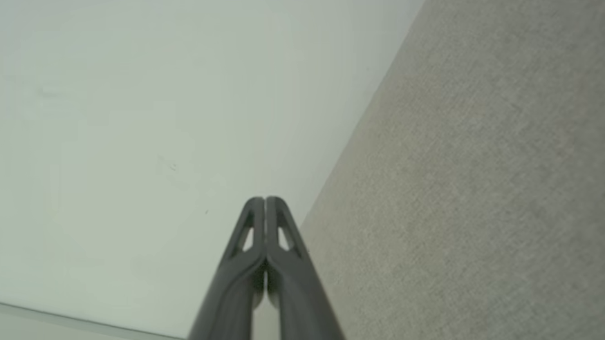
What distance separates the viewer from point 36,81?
568mm

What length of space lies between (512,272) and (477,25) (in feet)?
0.564

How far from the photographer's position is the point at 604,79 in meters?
0.161

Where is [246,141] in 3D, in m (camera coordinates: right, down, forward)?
(-0.111, -0.057, 0.659)

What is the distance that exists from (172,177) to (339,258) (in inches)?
18.34

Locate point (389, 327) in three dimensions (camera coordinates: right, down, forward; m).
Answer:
(0.063, 0.115, 0.248)

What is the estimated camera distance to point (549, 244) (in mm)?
163

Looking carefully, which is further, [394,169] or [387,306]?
[394,169]

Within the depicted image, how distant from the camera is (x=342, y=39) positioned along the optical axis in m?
0.569

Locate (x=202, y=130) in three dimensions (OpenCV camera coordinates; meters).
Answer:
(-0.194, -0.076, 0.641)

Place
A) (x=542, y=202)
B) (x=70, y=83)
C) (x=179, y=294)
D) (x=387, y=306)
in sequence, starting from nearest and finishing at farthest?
1. (x=542, y=202)
2. (x=387, y=306)
3. (x=70, y=83)
4. (x=179, y=294)

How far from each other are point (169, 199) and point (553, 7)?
69.7 centimetres

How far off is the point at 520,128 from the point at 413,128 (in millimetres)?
105

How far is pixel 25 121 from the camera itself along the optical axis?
1.915 ft

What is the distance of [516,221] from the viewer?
180 mm

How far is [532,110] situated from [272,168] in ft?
1.769

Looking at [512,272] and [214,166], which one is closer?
[512,272]

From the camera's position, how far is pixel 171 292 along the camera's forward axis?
34.10 inches

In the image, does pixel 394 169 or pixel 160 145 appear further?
pixel 160 145

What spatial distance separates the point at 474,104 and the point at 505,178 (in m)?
0.061

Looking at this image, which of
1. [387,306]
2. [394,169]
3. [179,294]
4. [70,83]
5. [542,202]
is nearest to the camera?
[542,202]

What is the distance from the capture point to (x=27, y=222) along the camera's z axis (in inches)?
26.48

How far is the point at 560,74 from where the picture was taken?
18.2 centimetres
